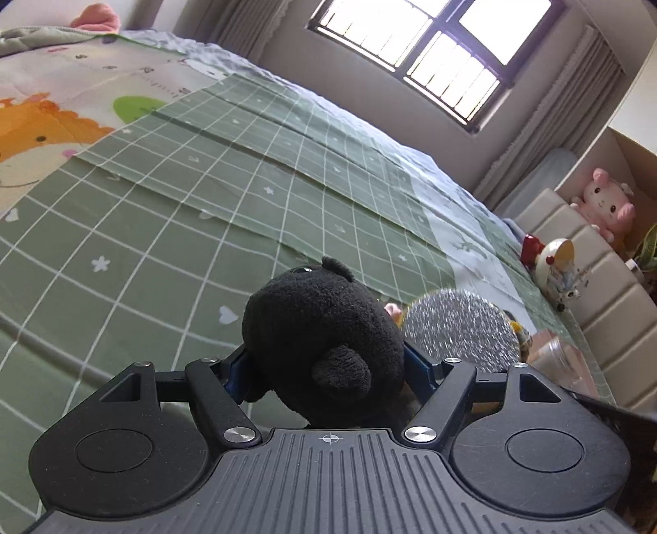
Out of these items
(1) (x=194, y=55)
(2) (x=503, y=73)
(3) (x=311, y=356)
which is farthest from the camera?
(2) (x=503, y=73)

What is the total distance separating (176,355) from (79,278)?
88 mm

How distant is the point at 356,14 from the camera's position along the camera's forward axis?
4.900ft

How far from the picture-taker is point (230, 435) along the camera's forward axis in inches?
2.38

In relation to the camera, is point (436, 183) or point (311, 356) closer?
point (311, 356)

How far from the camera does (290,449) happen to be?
0.057 m

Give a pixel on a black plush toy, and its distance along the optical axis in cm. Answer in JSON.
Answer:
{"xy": [325, 333], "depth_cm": 10.4}

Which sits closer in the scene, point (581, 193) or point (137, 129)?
point (137, 129)

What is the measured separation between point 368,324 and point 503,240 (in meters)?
1.080

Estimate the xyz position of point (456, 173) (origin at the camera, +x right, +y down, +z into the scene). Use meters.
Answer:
(0.969, -0.748, 2.130)

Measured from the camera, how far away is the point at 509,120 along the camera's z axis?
5.940 ft

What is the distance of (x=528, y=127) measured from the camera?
173.2cm

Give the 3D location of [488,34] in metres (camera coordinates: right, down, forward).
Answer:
(1.133, -1.692, 1.482)

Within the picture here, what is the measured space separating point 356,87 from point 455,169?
37.70 inches

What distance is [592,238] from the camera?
0.955 metres

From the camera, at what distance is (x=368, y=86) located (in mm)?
1776

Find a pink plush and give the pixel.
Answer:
[604,206]

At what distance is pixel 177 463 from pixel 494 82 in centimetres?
254.5

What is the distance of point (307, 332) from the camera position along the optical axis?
0.104 meters

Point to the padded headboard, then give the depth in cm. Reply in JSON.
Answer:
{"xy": [575, 234], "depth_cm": 104.4}
